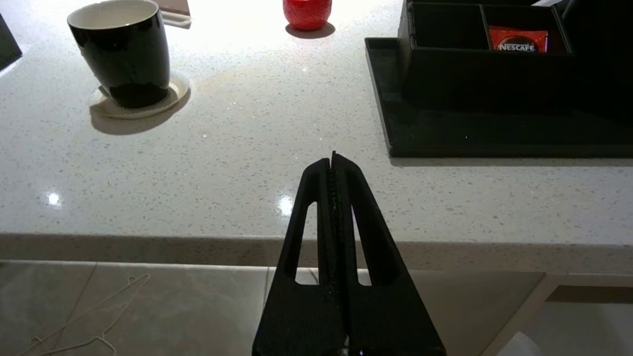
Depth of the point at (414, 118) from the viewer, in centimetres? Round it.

39 cm

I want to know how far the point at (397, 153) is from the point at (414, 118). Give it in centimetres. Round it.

6 cm

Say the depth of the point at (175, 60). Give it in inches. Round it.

20 in

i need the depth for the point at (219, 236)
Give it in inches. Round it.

11 in

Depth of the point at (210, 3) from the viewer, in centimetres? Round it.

65 cm

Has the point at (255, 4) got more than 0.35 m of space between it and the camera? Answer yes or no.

Yes

